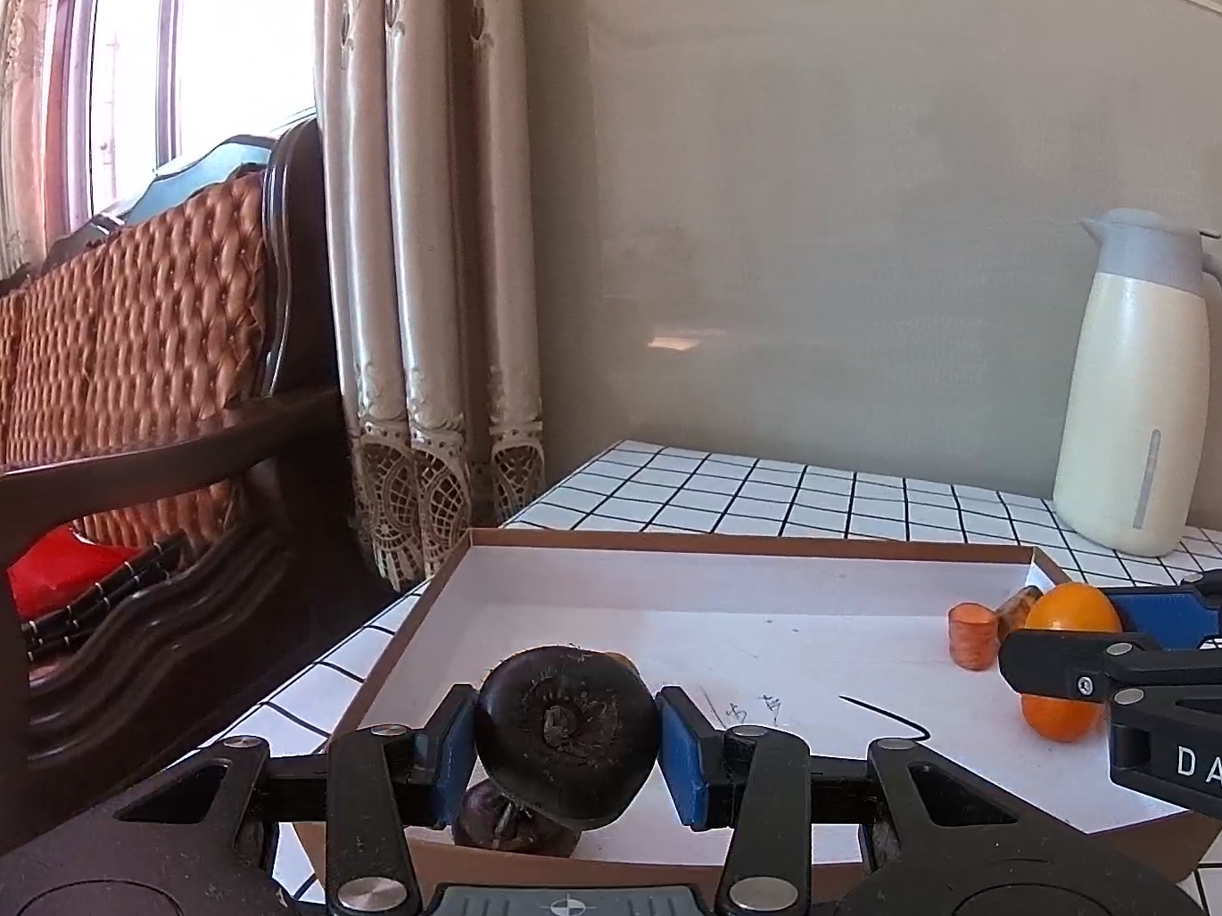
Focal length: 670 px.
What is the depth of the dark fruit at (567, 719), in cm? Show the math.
Physical size: about 3.7 cm
Edge pixels: (548, 818), (582, 650)
Apparent size = sqrt((582 - 548)^2 + (818 - 650)^2) = 171 px
Depth = focal length * physical size / apparent size = 670 * 3.7 / 171 = 14.5 cm
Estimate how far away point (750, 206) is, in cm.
55.9
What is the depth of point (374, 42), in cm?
49.2
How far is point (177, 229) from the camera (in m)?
0.71
